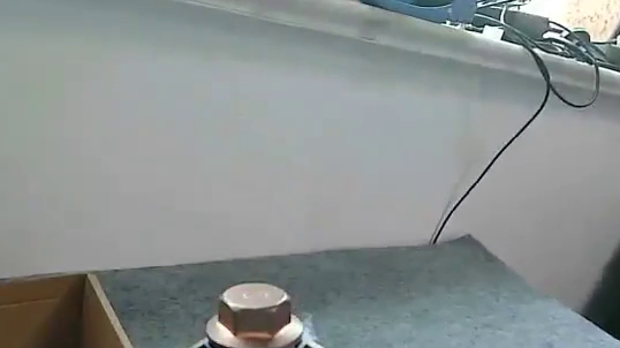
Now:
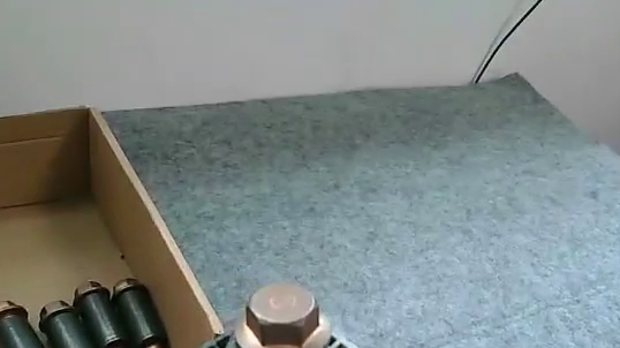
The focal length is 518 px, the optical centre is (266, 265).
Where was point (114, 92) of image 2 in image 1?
[108, 255]
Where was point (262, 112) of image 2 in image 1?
[241, 270]
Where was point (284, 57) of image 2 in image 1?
[261, 224]
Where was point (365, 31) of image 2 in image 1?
[332, 203]
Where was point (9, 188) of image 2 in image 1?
[3, 346]
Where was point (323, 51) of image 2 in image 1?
[296, 219]
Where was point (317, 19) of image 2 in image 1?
[290, 194]
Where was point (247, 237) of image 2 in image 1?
out of view
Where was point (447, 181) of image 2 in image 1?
[413, 334]
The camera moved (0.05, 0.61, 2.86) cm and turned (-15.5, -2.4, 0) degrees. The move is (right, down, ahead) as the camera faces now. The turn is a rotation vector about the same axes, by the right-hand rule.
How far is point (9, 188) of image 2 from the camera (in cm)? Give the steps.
Match in image 1: (3, 346)
Lens distortion: small
Without the rotation = (3, 346) rotated by (15.5, 2.4, 0) degrees = (31, 205)
Shift in x = 31 - 9 = 22 px
Pixels from centre = 31 - 266 = -235 px
Depth = (focal length * move right - pixels from centre * move ahead) / shift = (518 * 0.05 - (-235) * 2.86) / 22 = (25.9 - (-672.1)) / 22 = 698 / 22 = 31.7 cm
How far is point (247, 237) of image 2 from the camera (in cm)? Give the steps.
Match in image 1: out of view, so can't triangulate
Estimated depth ~ 36.1 cm
